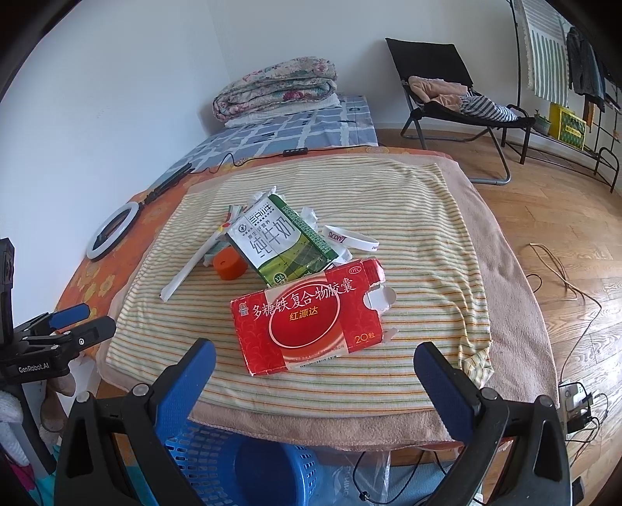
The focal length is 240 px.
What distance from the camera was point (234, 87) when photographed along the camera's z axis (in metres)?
1.008

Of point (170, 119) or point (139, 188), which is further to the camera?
point (170, 119)

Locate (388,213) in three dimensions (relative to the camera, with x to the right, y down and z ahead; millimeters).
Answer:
(118, -89, 351)

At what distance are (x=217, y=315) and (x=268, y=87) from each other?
4.357 ft

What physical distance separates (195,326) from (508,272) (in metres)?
0.432

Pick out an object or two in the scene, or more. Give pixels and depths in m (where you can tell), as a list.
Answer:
- red box [307, 315]: 0.220 m
- white band [352, 241]
- green-and-white milk carton [280, 241]: 0.261 m

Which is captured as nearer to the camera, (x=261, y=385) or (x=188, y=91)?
(x=261, y=385)

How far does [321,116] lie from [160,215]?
842mm

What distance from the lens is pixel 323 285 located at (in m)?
0.224

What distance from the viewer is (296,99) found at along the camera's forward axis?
1098 mm

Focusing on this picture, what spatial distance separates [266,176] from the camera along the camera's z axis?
0.497m

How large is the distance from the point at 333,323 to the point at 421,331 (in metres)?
0.097

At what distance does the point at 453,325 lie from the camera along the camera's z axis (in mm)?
222

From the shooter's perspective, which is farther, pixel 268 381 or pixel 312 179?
pixel 312 179

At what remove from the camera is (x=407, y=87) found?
99.3cm

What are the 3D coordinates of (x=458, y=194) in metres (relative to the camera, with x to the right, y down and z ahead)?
(0.277, -0.145, 0.376)

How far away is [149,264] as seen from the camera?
389mm

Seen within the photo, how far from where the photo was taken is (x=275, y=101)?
1103 mm
